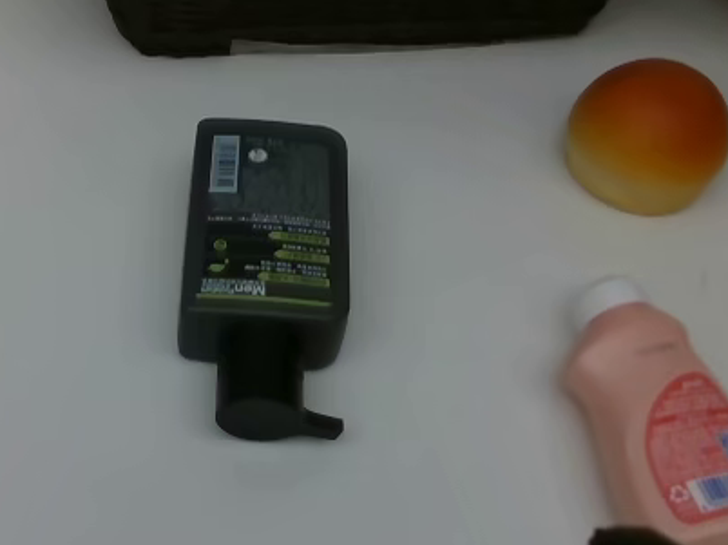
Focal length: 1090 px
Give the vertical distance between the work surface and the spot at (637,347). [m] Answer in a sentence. Its height is 0.030 metres.
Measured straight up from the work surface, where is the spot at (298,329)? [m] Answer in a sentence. It's 0.031 metres up.
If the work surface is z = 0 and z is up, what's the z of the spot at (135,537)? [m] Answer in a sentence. Its height is 0.000 metres.
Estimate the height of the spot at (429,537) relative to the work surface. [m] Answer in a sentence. It's 0.000 metres up.
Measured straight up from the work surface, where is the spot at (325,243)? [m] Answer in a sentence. It's 0.036 metres up.
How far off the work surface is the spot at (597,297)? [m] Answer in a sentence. Its height is 0.019 metres.
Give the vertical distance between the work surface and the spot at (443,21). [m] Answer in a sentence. Its height is 0.020 metres.
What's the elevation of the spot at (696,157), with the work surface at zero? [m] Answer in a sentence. It's 0.037 metres up.
